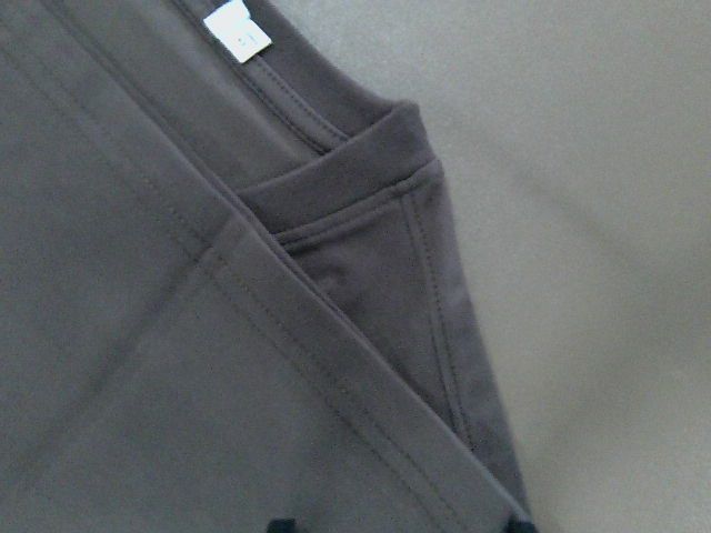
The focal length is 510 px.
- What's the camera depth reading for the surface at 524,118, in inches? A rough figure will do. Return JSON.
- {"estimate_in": 6}
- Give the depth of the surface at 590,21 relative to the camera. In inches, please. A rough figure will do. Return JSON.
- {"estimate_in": 6}
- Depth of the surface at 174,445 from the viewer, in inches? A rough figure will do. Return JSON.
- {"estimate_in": 6}
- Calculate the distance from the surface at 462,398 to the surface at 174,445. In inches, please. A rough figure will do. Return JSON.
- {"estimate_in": 4}
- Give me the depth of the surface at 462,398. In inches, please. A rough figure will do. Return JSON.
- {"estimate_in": 6}
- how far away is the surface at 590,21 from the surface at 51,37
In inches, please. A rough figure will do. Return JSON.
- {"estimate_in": 7}
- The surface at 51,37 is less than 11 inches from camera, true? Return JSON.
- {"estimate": true}
